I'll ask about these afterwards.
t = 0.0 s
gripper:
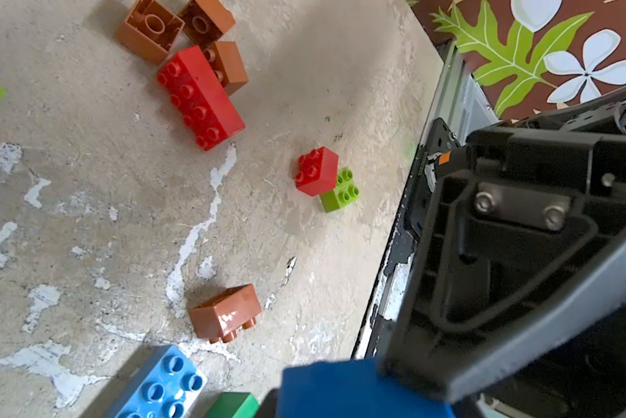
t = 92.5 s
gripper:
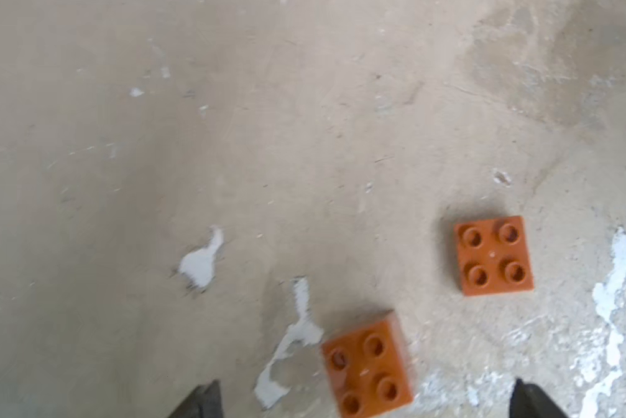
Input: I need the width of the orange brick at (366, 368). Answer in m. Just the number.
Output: 0.033
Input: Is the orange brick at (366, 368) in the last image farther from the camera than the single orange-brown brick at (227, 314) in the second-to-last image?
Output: no
